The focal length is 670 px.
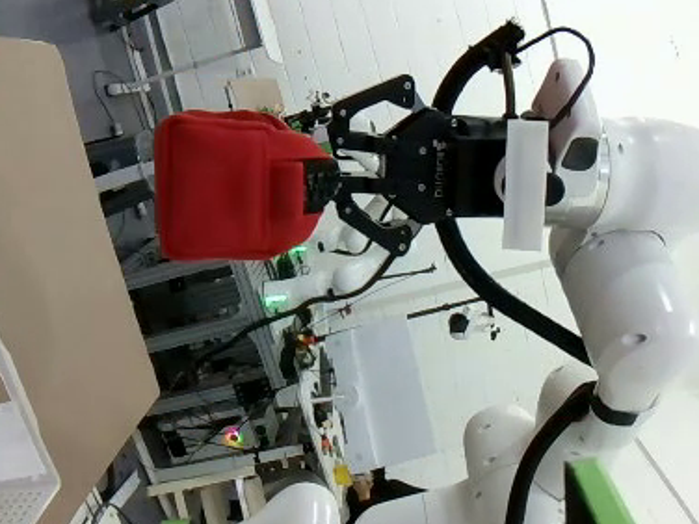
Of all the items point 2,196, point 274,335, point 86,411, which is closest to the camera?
point 2,196

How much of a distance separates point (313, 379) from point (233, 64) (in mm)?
2327

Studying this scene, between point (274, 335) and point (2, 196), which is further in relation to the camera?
point (274, 335)

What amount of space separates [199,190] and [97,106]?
10.803 feet

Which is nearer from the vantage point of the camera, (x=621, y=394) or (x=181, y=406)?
(x=621, y=394)

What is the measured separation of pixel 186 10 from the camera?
13.361 ft

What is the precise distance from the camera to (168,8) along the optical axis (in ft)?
13.368

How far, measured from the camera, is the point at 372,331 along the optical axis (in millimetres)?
2770

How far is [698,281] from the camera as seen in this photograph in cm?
464.0

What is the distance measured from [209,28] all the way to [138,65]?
51.7 cm

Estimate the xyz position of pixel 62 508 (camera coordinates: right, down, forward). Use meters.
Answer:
(-0.338, 0.282, 0.704)

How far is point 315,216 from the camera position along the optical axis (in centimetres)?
36.7

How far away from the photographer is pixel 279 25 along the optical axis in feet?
13.752

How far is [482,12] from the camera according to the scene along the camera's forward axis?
4.163 metres

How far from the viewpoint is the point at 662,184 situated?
46.5cm

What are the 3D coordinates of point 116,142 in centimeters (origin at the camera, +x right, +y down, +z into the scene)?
(-96.9, -50.7, 267.9)

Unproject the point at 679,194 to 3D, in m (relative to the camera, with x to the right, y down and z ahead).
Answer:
(0.249, -0.055, 0.470)

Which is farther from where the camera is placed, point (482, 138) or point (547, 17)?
point (547, 17)

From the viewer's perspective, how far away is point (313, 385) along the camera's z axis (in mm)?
2662

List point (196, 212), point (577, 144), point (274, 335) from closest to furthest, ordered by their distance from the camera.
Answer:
point (196, 212), point (577, 144), point (274, 335)

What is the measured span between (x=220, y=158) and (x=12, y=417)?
408 millimetres

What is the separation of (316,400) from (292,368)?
159 mm

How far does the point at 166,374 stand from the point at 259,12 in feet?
5.847
